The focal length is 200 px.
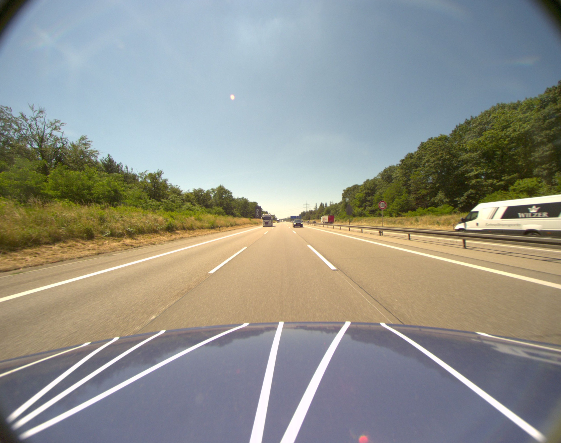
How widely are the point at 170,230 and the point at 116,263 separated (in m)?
12.6

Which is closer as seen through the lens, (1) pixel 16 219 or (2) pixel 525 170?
(1) pixel 16 219

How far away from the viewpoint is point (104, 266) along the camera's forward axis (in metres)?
8.18

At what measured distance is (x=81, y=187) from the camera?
21.6 meters

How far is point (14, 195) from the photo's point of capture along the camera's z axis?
17.7 m

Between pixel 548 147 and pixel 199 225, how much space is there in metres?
55.0

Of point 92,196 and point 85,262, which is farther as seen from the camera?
point 92,196

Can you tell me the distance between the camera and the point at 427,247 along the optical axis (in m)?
10.3

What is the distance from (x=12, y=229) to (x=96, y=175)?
20.4m

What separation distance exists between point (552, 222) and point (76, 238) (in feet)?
83.2

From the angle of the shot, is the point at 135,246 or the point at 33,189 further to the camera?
the point at 33,189

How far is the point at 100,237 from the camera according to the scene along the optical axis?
12.7 metres

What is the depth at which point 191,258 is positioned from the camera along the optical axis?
30.8ft

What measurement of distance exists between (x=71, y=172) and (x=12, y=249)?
16780 mm

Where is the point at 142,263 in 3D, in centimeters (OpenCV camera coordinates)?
(-634, 180, 895)

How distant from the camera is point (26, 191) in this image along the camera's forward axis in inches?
684

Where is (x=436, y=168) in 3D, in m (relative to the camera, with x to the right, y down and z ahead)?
(38.75, -13.84, 49.26)

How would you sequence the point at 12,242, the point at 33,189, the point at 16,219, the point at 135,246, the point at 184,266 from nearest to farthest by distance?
the point at 184,266
the point at 12,242
the point at 16,219
the point at 135,246
the point at 33,189

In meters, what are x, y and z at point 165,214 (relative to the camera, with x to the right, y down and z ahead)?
(-13.22, -1.03, 22.50)

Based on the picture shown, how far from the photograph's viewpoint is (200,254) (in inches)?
414

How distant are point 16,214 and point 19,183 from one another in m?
11.7

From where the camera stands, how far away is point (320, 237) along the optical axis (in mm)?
17690

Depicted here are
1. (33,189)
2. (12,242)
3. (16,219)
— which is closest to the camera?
(12,242)
